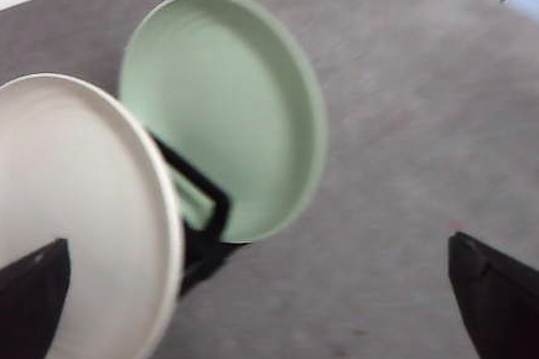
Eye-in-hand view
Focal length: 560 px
How far forward, along the gripper's axis, is the yellow plate at (60, 228) from the tips of the jaws?
~23.0 centimeters.
Give the horizontal offset in the image from the fingertips to the yellow plate at (60, 228).
Left 13.9 centimeters.
